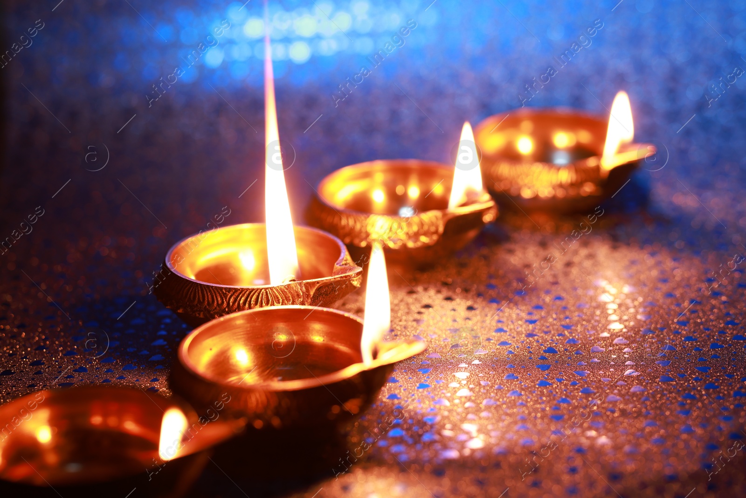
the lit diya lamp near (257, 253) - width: 4.8 cm
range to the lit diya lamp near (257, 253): 38.1 cm
